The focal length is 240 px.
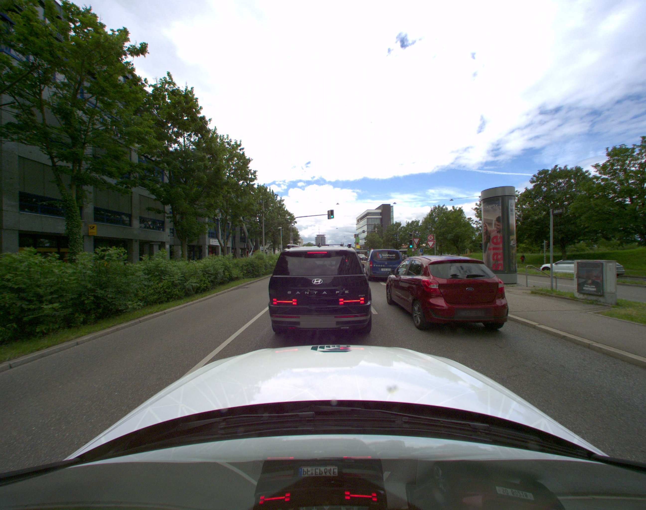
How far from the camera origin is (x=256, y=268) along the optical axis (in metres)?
16.6

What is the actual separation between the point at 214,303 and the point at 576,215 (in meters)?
39.6

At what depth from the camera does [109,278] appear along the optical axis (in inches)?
245

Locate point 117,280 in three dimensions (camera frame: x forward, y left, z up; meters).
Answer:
(6.36, 5.53, -0.71)

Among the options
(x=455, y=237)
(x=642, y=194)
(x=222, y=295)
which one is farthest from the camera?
(x=455, y=237)

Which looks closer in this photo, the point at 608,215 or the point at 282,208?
the point at 608,215

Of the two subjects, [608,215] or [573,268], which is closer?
[573,268]

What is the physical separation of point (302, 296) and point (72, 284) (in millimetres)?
5120

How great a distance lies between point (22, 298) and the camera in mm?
4454

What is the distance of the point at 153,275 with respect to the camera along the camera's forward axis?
836 cm

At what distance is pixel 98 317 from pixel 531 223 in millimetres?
40275

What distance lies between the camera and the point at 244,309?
719 cm

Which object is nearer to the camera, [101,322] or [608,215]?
[101,322]

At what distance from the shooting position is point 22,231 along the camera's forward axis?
12282 mm

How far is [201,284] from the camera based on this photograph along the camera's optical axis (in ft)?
33.6

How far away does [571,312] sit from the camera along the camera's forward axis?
224 inches

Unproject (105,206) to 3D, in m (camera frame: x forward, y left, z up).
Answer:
(16.84, 15.48, 3.27)

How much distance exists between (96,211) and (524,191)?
4796cm

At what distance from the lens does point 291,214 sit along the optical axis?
186 feet

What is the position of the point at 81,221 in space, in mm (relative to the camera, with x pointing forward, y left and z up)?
(10948, 11139, 1447)

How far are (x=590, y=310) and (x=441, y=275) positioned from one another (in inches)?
176

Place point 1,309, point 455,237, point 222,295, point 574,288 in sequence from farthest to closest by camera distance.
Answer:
point 455,237
point 222,295
point 574,288
point 1,309

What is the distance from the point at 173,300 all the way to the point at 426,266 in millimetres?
8463
